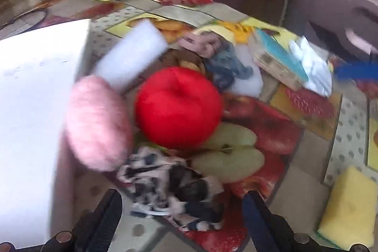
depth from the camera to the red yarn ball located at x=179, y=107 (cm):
14.9
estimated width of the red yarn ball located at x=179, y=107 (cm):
6.3
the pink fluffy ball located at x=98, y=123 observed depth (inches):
5.1
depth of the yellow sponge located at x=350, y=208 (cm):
12.5
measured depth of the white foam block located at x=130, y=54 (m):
0.184
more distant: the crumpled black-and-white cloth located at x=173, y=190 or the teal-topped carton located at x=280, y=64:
teal-topped carton
